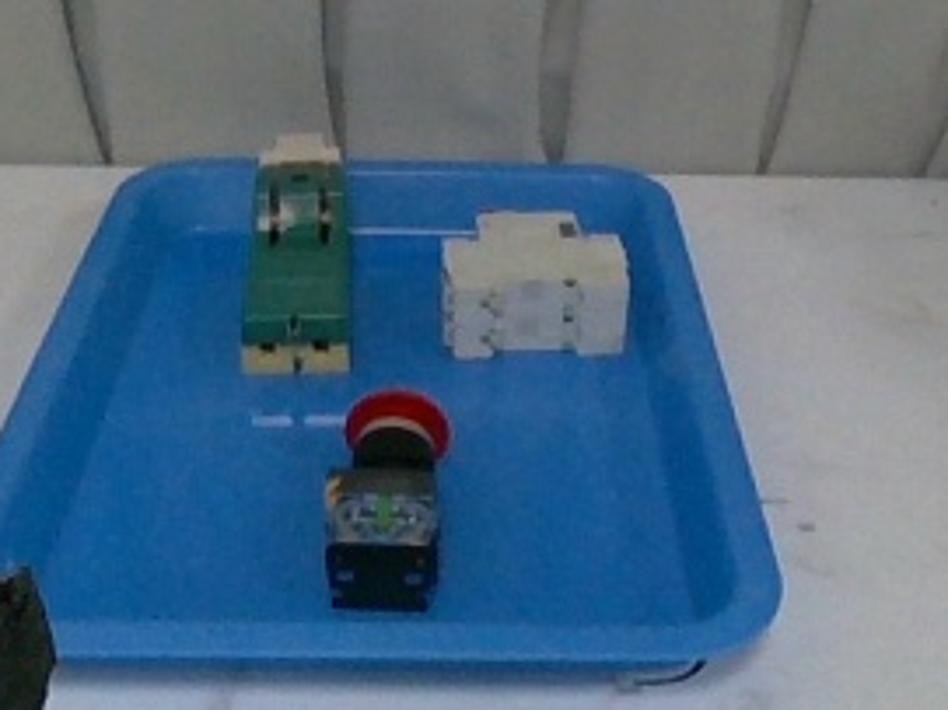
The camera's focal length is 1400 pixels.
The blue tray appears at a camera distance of 49.7 centimetres.
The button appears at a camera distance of 46.5 centimetres.
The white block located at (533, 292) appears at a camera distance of 58.6 centimetres.
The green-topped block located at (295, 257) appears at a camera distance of 60.1 centimetres.
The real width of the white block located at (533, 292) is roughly 7.7 centimetres.
